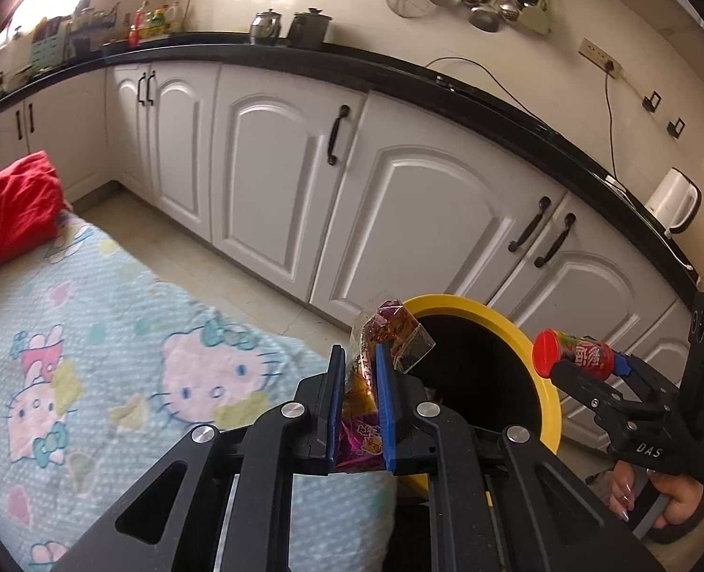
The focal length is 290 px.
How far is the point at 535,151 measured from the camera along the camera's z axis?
1.186 ft

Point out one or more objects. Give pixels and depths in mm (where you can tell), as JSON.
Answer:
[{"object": "cartoon-cat sheet", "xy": [121, 340], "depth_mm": 167}, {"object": "red cloth", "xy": [18, 203]}, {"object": "white kettle", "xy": [676, 201]}, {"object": "tube", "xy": [574, 354], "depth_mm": 152}]

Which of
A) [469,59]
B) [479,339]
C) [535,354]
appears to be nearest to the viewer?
[535,354]

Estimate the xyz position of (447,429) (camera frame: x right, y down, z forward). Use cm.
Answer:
(2.6, 3.9, 6.9)

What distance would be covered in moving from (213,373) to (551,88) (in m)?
1.12

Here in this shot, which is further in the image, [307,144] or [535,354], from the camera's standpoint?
[307,144]

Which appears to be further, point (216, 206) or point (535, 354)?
point (216, 206)

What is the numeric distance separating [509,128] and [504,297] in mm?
343

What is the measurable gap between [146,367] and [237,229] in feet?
2.32

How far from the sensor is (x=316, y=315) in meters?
0.93

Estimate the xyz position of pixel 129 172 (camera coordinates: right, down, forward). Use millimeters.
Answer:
(-971, -494, 922)

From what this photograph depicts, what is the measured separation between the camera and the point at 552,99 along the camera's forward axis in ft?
2.10

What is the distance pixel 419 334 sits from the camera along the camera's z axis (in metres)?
0.14

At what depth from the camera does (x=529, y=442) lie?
6.0 cm

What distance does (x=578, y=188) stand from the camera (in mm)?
358

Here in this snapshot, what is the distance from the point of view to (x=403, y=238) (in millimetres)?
588

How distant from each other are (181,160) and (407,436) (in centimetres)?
97.2

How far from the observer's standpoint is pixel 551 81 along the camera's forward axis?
60.3 centimetres
